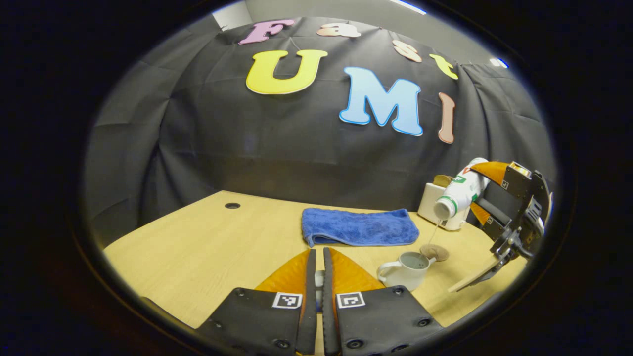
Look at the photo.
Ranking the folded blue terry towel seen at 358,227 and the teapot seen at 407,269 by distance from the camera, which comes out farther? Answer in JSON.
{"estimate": "folded blue terry towel"}
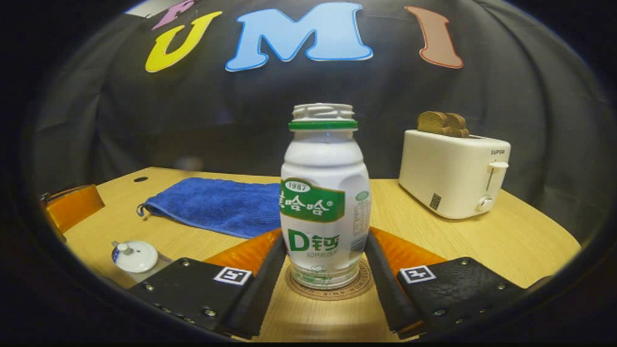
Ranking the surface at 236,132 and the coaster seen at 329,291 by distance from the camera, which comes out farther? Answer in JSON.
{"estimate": "surface at 236,132"}
